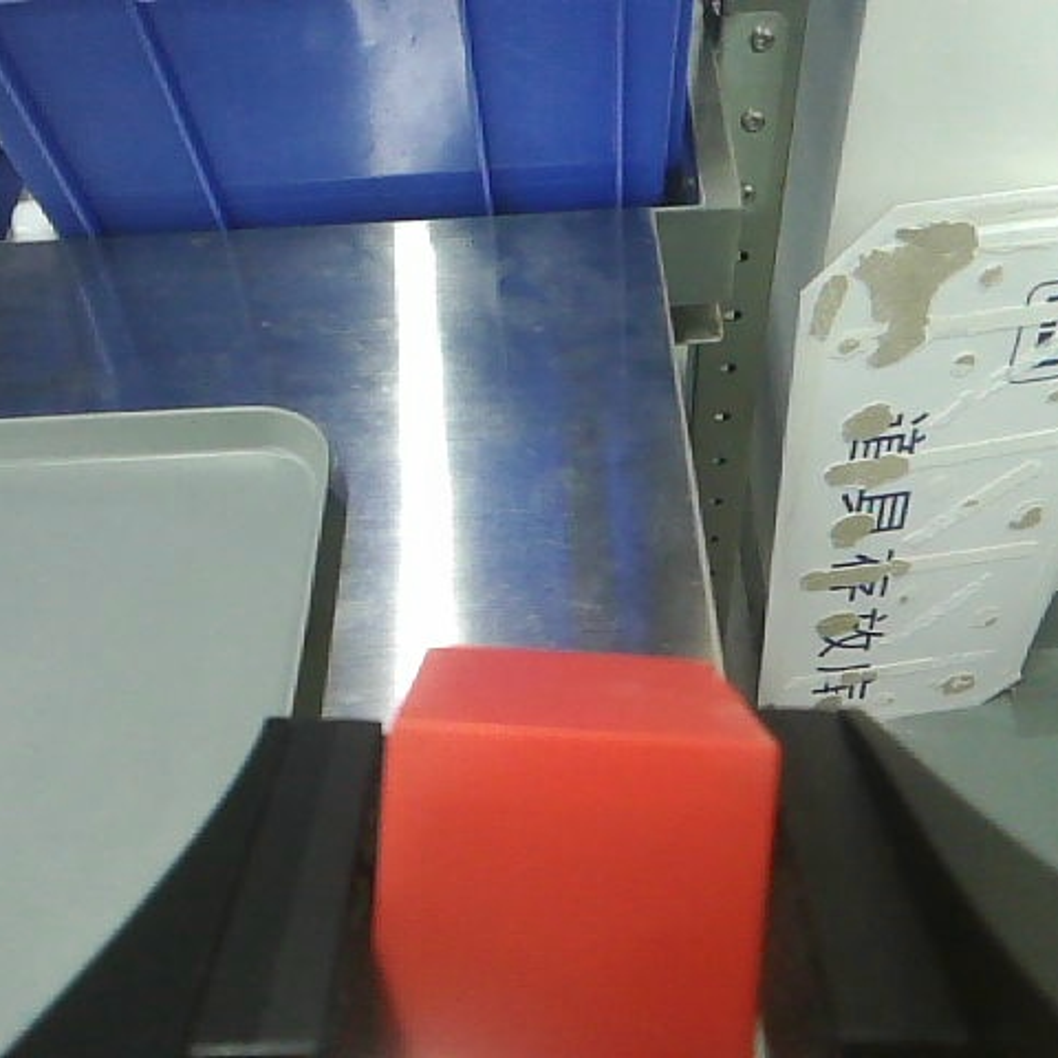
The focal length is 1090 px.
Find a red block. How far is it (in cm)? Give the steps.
Location: (576, 860)
Edges: (380, 848), (771, 870)
Size in the image = sqrt((771 - 380)**2 + (870 - 848)**2) = 392 px
True size ~ 3.1 cm
Distance from the camera = focal length * true size / size in the image = 1090 * 3.1 / 392 = 8.6 cm
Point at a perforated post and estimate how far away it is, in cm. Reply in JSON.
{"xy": [739, 333], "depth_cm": 77.0}
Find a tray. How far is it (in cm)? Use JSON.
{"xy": [54, 620], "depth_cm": 38.1}
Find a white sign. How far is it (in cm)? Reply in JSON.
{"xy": [984, 441], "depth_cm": 95.0}
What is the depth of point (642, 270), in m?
0.500
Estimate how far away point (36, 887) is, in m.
0.317
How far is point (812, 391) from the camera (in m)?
0.884
